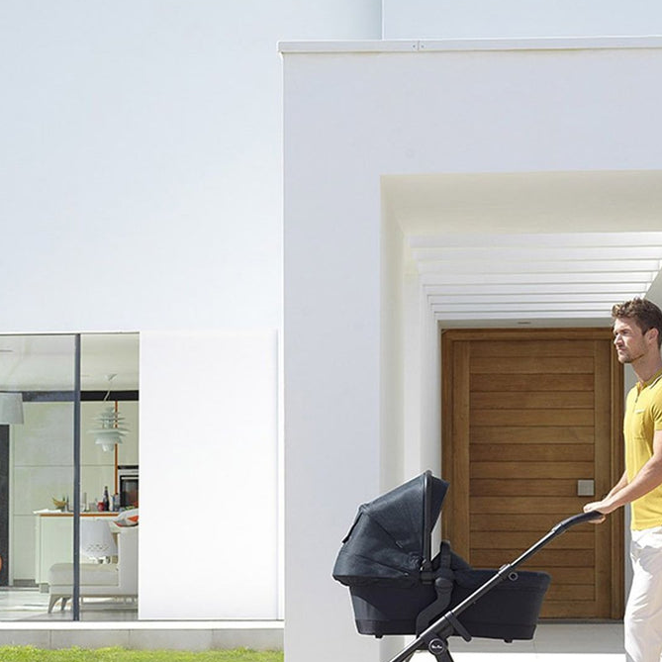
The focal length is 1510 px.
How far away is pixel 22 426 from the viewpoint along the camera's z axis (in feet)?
46.9

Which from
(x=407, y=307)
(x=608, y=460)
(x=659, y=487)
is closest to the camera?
(x=659, y=487)

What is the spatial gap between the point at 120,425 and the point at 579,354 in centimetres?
436

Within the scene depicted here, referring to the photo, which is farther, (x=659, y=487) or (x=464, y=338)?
(x=464, y=338)

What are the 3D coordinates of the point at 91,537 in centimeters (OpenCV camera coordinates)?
(-227, 196, 1425)

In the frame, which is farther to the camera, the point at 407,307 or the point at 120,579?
the point at 120,579

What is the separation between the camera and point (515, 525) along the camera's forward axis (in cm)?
1402

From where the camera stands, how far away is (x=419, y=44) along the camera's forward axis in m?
7.65

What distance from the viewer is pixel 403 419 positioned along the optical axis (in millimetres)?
10047

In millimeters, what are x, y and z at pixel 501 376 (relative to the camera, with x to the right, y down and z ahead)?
(1582, 425, 14001)

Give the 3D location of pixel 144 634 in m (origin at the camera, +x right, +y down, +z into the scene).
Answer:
(-1.62, 2.64, 13.02)

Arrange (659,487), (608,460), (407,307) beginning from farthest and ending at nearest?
(608,460)
(407,307)
(659,487)

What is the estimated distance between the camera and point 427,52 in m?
7.66

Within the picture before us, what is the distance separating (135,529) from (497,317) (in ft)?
13.4

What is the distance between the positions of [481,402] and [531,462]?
731mm

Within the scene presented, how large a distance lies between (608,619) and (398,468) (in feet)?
18.0

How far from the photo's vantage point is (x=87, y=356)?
1433 centimetres

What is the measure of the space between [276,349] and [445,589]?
7.88 m

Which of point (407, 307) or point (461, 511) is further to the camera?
point (461, 511)

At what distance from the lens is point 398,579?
254 inches

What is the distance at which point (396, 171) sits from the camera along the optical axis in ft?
25.0

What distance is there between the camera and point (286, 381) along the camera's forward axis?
752 centimetres

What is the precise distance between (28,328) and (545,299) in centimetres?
490
